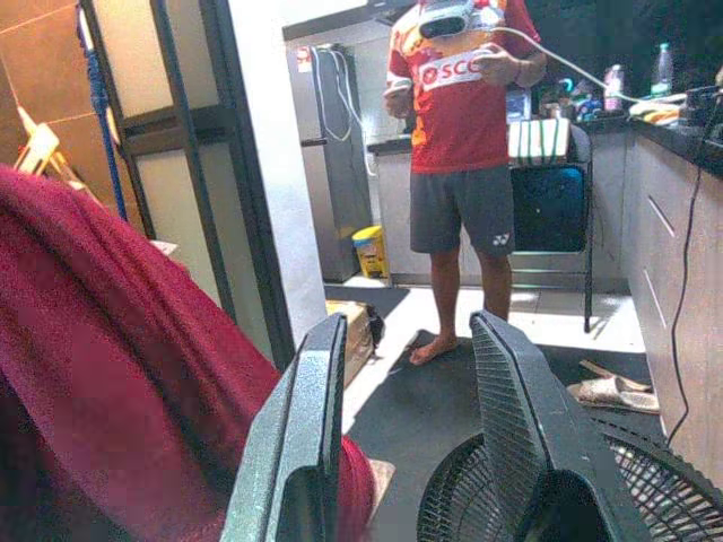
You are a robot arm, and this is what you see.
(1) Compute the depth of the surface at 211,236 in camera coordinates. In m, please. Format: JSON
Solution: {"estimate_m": 1.10}
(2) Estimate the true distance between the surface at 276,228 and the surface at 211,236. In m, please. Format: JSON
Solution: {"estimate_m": 0.20}
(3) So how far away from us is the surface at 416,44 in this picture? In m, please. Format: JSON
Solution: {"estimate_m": 1.48}
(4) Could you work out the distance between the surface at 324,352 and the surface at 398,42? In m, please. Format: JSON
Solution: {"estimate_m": 1.65}
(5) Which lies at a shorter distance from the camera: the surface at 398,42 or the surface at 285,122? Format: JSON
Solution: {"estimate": "surface at 285,122"}
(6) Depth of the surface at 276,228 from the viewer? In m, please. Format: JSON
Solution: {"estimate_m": 1.25}
